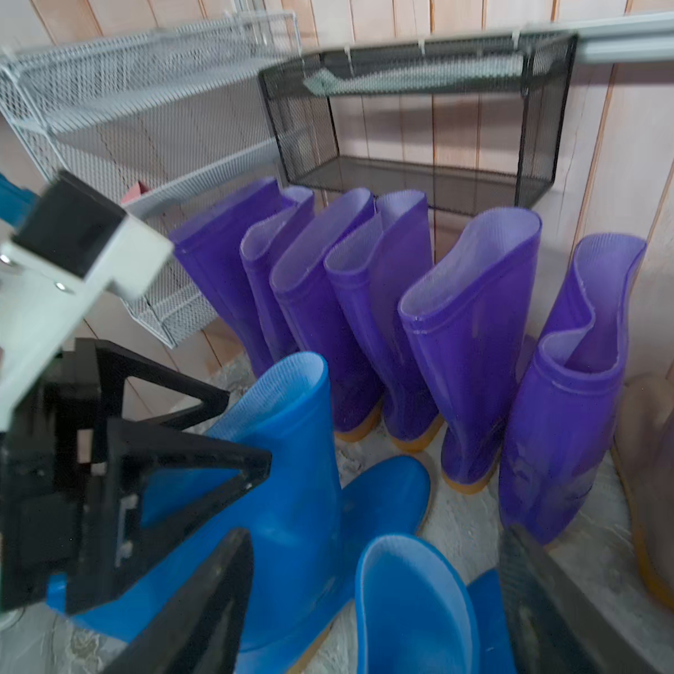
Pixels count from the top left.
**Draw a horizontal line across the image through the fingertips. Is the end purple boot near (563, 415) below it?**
No.

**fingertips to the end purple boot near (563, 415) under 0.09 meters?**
No.

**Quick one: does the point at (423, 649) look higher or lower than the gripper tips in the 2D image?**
Lower.

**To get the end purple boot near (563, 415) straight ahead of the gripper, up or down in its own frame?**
Down.

